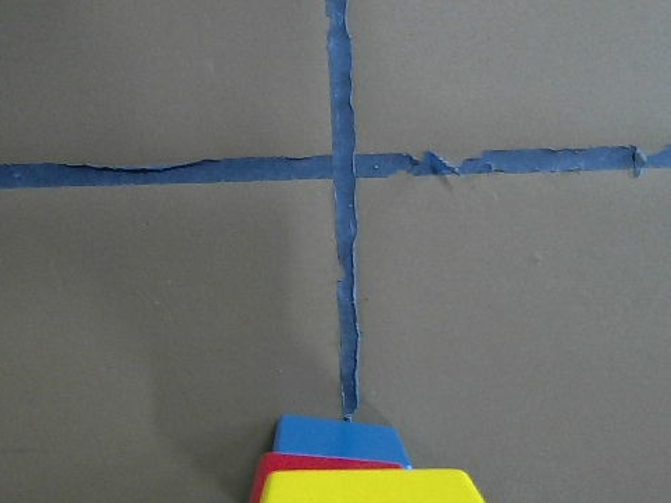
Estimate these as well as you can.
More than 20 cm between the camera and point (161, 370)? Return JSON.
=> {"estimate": true}
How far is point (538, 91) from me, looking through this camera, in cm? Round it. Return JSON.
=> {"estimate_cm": 27}
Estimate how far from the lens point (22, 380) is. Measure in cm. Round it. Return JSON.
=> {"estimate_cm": 26}
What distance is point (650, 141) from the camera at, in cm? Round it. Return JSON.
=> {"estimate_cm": 28}
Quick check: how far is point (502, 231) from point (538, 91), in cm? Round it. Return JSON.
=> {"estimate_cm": 6}
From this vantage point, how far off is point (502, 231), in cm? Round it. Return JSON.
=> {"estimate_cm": 27}
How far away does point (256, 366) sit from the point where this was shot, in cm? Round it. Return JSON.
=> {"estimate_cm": 27}
